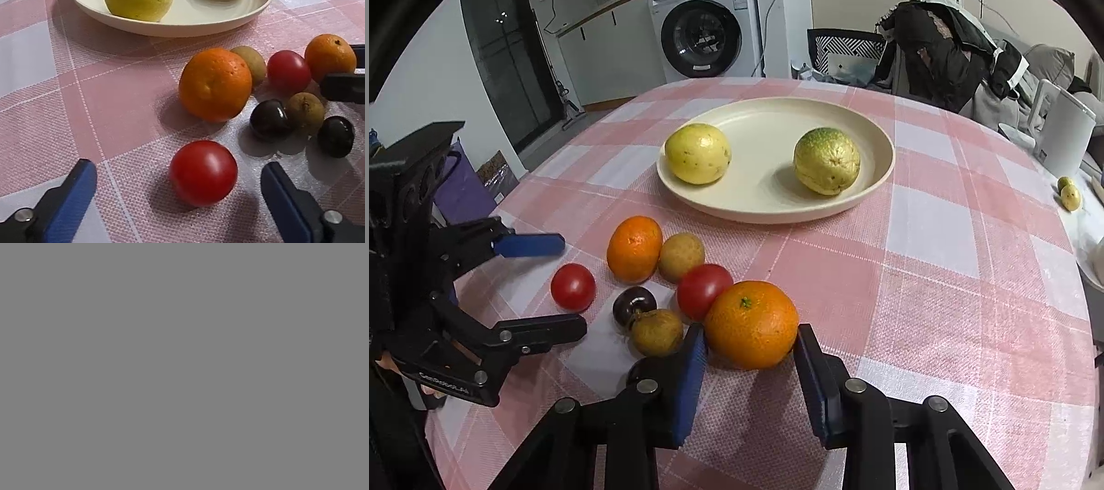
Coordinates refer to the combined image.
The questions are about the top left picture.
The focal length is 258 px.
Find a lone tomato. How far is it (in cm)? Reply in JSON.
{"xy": [204, 173], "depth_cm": 10.5}
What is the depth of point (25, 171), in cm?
12.4
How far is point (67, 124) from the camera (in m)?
0.146
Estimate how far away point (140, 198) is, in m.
0.122
